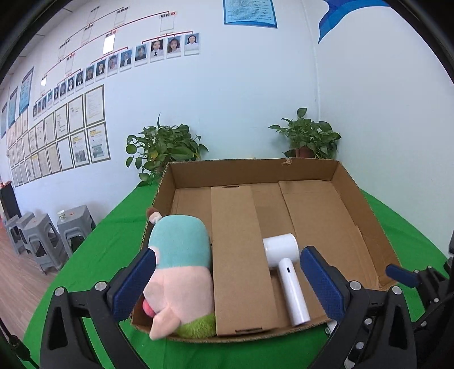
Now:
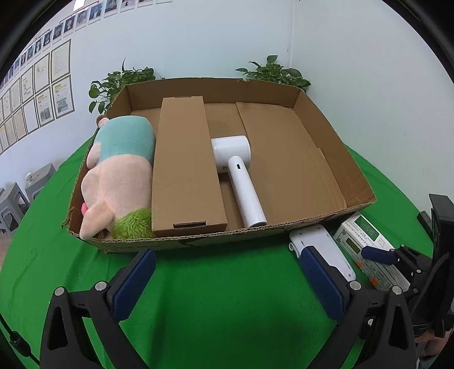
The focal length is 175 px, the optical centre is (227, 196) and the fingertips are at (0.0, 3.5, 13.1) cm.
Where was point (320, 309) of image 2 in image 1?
out of view
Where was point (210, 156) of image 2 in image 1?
[263, 260]
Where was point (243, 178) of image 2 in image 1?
[292, 282]
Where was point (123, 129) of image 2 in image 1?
[181, 237]
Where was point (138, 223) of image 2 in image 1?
[202, 326]
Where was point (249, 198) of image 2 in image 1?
[297, 301]
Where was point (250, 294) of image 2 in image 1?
out of view
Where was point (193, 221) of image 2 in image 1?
[252, 327]
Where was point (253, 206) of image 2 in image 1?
[300, 308]
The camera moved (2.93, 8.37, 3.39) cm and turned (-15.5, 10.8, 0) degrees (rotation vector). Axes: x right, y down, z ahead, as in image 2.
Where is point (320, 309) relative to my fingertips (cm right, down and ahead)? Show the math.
Match in image 1: out of view, so can't triangulate
Depth ≈ 15.9 cm
Right of the camera ≈ 11.5 cm
Down from the camera ≈ 13.9 cm
From the fingertips = (right, down, depth) - fingertips = (11.5, 13.9, 15.9) - (0.0, 3.5, 13.1) = (11.5, 10.4, 2.8) cm
If I closed now, would that point be between the fingertips? no
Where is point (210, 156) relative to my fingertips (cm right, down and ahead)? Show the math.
Match in image 1: (263, 260)
Lens distortion: too large to triangulate
Depth ≈ 22.5 cm
Right of the camera ≈ -2.2 cm
Down from the camera ≈ -5.3 cm
From the fingertips = (right, down, depth) - fingertips = (-2.2, -5.3, 22.5) - (0.0, 3.5, 13.1) = (-2.2, -8.8, 9.4) cm
If I closed now, would that point be between the fingertips? no
